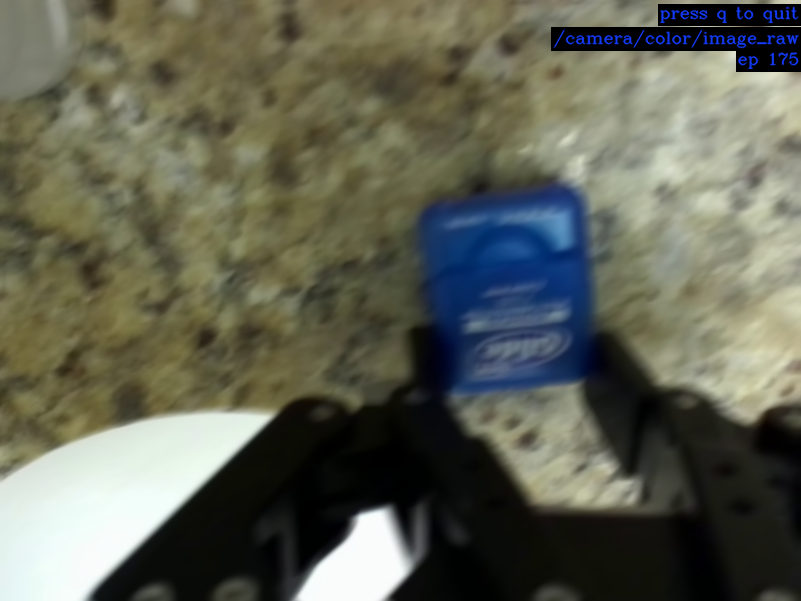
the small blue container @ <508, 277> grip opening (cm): 3.9
